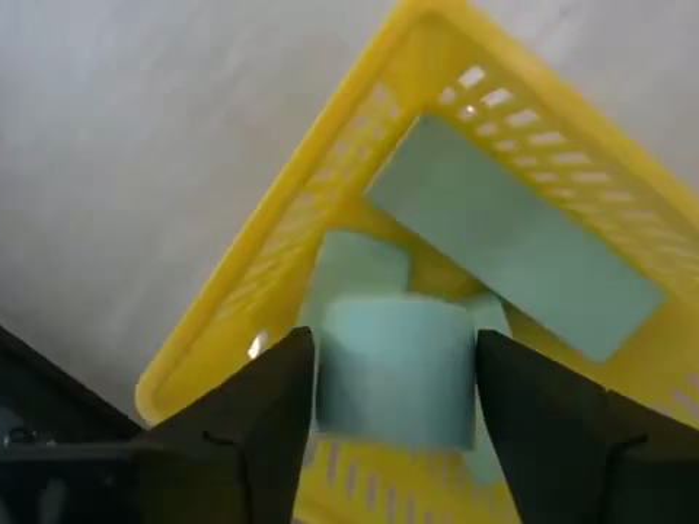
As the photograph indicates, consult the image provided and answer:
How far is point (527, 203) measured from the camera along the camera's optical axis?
0.12 meters

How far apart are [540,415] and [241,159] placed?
11.4 centimetres

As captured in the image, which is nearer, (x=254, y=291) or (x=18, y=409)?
(x=254, y=291)

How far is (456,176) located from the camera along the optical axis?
11.8 centimetres

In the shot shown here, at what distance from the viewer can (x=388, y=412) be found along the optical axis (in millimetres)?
92

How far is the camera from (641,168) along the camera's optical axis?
0.293ft

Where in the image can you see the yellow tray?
(319, 189)

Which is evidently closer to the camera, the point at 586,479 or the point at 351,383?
the point at 586,479

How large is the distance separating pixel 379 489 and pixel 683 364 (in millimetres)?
106

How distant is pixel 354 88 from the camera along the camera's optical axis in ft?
0.29

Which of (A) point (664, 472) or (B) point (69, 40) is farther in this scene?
(B) point (69, 40)

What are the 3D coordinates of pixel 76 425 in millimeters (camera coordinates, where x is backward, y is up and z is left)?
(-165, -58, 96)

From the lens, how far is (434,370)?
0.09 m

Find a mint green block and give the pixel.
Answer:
(392, 392)

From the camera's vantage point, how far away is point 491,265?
123mm

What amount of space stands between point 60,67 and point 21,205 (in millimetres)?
48

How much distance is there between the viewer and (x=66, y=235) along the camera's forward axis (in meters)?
0.16

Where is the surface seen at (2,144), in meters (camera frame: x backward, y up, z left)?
(-0.151, 0.038, 0.112)

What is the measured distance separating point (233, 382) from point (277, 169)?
0.288 ft

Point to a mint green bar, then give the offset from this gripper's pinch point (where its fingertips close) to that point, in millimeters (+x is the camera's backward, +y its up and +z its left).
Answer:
(510, 239), offset (-12, 26, -30)
